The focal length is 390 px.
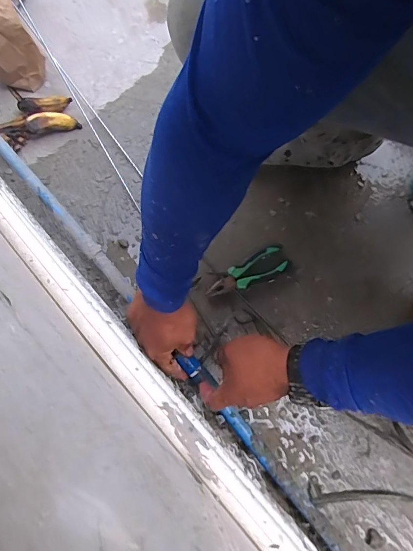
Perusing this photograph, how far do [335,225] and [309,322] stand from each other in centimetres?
18.6

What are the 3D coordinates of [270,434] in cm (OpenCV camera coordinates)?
(9.2, 23.5, 64.3)

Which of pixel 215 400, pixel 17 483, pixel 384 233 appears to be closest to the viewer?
pixel 17 483

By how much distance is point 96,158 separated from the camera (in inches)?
26.54

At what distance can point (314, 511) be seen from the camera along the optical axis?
0.589 metres

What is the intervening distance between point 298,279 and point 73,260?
0.386 m

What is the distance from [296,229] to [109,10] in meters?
0.589

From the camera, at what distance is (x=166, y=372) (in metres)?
0.571

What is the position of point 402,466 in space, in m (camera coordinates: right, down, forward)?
(0.279, 0.272, 0.652)

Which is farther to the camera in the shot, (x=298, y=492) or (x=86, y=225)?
(x=86, y=225)

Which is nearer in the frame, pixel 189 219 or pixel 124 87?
pixel 189 219

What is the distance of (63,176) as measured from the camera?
666 mm

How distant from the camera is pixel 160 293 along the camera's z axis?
46.4 centimetres

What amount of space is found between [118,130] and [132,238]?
8.56 inches

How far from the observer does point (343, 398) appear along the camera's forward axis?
1.364 ft

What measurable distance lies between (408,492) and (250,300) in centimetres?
34.5

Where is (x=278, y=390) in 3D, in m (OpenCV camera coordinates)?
(0.079, 0.127, 0.481)

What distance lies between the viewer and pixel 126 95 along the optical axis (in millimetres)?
703

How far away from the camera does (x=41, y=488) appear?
101 millimetres

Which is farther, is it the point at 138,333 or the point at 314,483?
the point at 314,483

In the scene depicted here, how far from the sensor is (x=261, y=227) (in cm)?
69.4

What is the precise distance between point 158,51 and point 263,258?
47.0cm

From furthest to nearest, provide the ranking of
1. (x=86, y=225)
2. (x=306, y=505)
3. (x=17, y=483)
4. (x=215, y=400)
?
(x=86, y=225)
(x=306, y=505)
(x=215, y=400)
(x=17, y=483)
